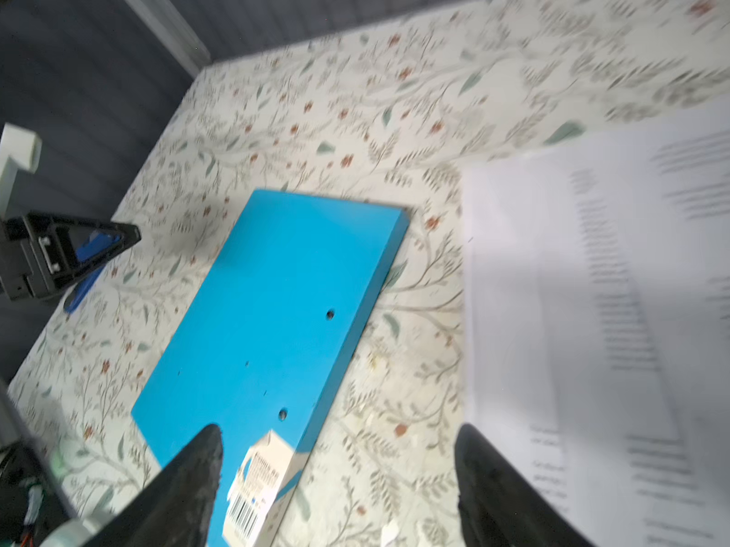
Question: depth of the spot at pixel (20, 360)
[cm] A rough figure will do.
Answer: 53 cm

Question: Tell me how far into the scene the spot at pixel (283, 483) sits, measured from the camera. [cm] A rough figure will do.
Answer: 24 cm

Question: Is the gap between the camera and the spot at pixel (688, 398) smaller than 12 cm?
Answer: No

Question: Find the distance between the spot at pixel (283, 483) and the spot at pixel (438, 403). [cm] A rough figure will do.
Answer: 13 cm

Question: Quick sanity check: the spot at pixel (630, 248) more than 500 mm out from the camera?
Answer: No

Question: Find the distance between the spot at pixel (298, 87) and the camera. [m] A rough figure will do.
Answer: 0.48 m

